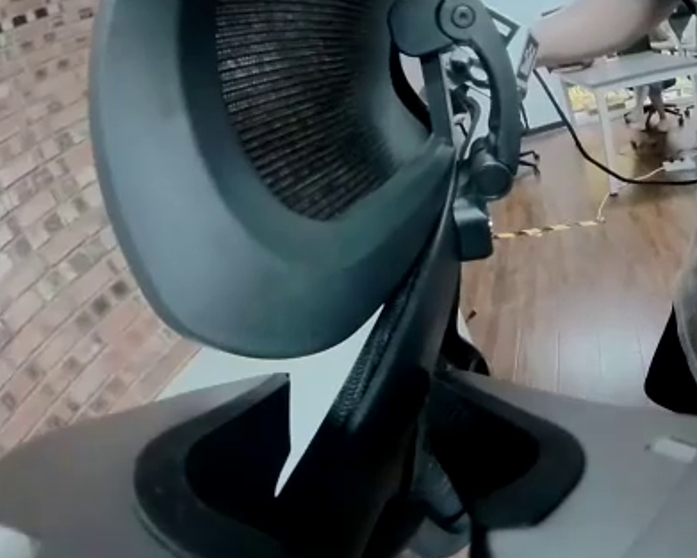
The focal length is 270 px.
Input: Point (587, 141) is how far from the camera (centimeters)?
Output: About 176 centimeters.
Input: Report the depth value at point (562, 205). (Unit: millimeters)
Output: About 1454 millimeters.
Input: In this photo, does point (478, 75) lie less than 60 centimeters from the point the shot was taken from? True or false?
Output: True.
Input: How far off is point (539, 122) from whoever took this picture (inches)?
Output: About 97 inches.
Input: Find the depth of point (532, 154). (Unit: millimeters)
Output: About 2075 millimeters.
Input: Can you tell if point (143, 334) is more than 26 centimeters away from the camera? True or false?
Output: True.
